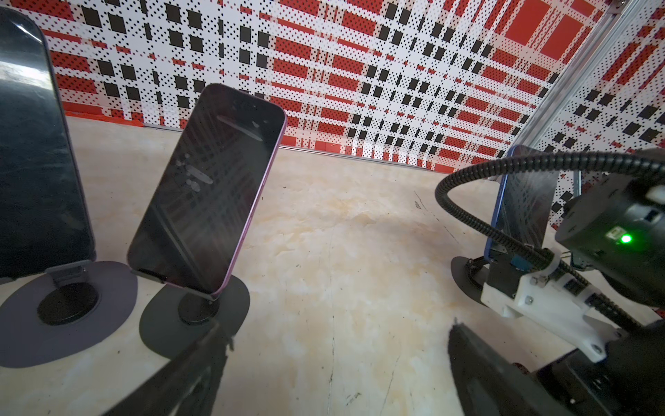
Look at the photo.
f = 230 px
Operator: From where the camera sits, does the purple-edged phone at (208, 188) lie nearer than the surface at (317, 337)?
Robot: yes
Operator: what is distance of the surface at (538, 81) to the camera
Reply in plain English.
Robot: Roughly 23.6 in from the viewpoint.
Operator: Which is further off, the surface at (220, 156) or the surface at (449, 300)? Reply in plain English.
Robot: The farther one is the surface at (449, 300).
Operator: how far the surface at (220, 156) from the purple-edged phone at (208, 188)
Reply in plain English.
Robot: I'd say 1.0 in.
